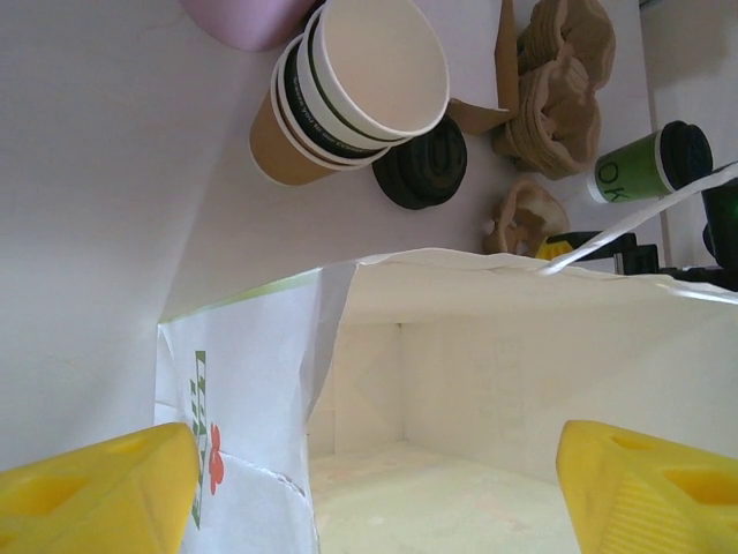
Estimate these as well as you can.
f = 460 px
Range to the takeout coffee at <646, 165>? 0.535 m
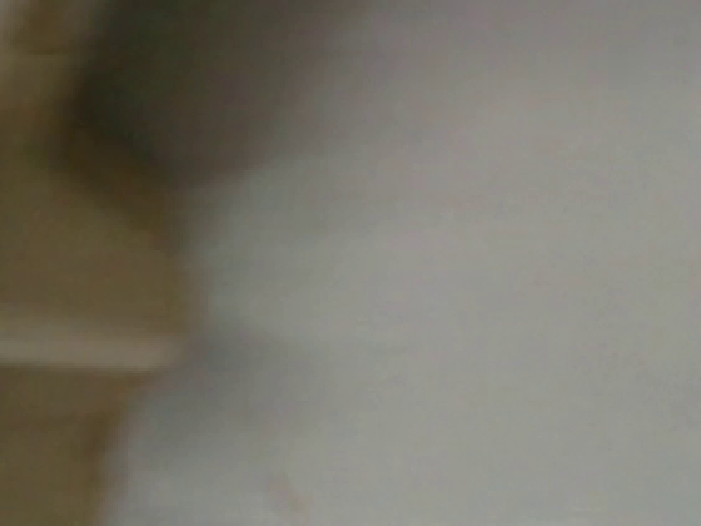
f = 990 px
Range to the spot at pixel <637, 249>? 0.186 m
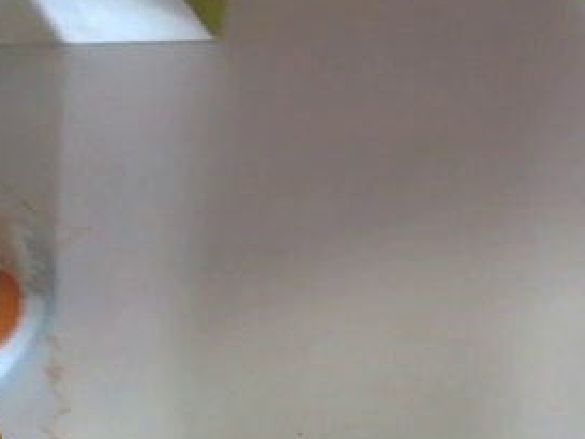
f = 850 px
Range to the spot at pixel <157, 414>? 0.324 m
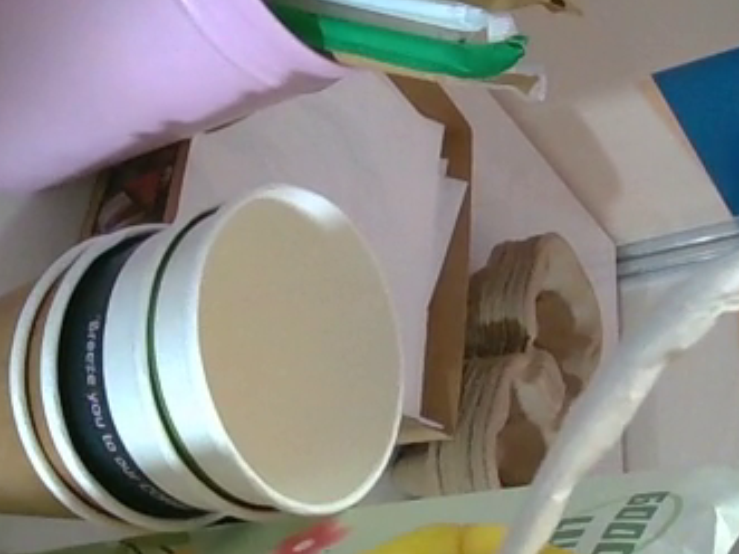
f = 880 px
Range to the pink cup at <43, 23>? 0.267 m
